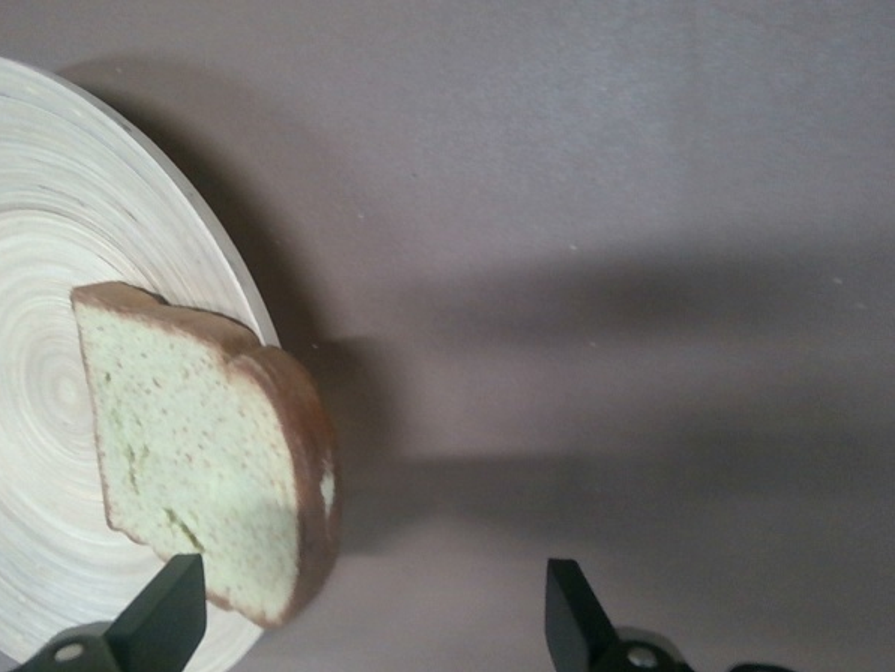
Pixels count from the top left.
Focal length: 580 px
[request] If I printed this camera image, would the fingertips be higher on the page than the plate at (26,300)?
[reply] No
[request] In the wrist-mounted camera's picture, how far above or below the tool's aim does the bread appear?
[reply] 17 mm up
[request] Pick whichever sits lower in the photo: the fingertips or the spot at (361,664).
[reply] The spot at (361,664)
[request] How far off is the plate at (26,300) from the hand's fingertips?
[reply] 239 mm
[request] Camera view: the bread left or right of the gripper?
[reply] Left
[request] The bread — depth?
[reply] 209 mm
